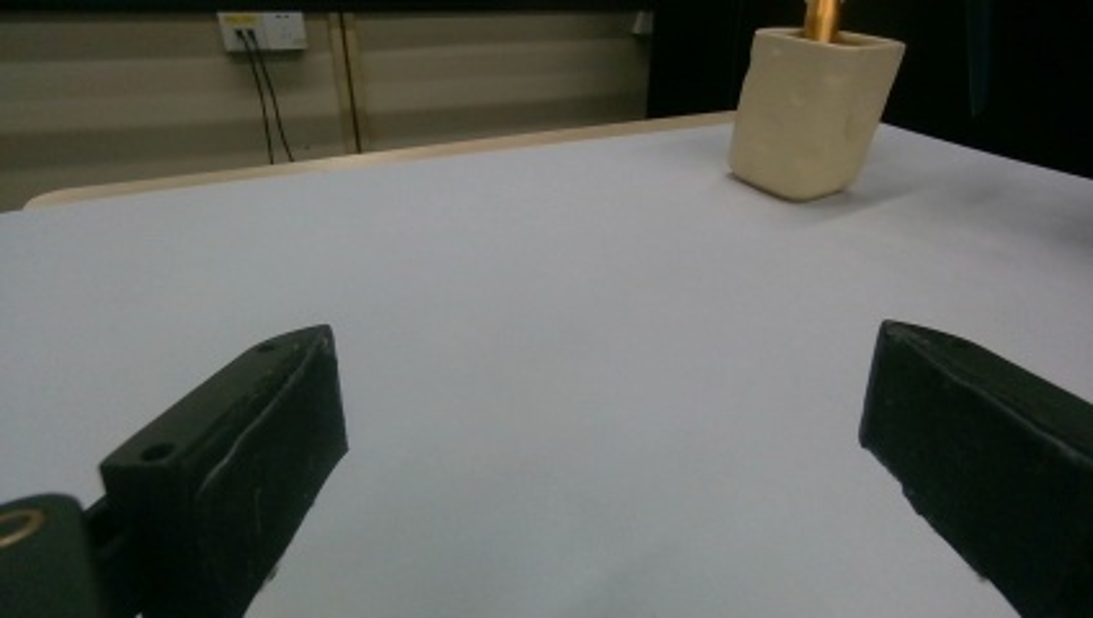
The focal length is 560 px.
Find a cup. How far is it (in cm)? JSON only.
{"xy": [813, 109], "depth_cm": 37.3}
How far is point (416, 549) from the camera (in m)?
0.168
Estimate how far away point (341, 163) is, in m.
0.479
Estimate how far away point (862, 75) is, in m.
0.362
